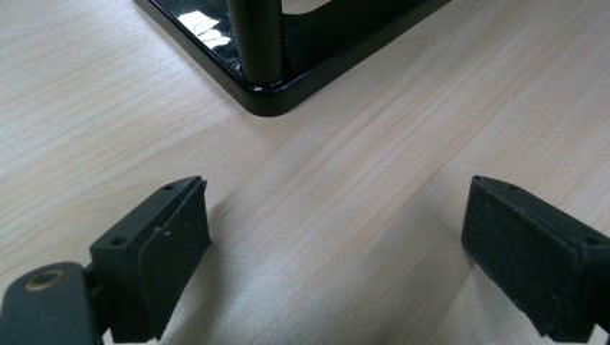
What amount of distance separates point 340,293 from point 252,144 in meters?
0.06

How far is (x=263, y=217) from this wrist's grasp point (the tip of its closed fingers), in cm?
2.6

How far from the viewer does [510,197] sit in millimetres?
74

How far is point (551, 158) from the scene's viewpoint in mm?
116

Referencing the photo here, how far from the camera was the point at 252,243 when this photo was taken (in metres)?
0.10

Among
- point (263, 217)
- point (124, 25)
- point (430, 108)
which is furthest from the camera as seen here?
point (124, 25)

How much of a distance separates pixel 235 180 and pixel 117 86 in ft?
0.23

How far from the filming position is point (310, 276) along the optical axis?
0.316ft

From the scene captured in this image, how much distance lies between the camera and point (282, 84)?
0.12 metres

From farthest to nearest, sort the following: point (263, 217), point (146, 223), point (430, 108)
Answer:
1. point (430, 108)
2. point (263, 217)
3. point (146, 223)

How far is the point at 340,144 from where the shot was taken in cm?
11.8

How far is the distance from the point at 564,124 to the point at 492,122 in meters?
0.03

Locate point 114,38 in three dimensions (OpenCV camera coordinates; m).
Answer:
(-0.089, -0.063, 0.144)

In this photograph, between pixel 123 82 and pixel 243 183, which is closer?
pixel 243 183

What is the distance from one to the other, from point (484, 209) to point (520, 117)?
6.9 cm

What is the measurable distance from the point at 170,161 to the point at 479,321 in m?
0.11

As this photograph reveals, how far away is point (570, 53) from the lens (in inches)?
5.60

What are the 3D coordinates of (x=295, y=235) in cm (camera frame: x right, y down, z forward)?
(-0.3, 2.0, 10.2)

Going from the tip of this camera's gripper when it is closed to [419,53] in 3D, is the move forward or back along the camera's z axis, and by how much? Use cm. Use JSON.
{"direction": "forward", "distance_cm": 2.8}

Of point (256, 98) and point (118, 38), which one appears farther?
point (118, 38)

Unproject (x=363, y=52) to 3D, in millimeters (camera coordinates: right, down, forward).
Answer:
(25, -52, 135)

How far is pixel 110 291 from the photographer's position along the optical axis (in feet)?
0.19

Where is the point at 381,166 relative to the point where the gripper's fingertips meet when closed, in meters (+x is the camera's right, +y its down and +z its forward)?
(0.018, -0.010, 0.001)

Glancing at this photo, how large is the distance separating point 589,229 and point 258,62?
10.0 centimetres

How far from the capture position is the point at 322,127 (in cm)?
12.2

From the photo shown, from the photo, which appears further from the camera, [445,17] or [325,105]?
[445,17]

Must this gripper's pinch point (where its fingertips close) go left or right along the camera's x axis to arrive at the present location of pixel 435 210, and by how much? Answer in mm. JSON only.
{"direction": "right", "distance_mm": 35}
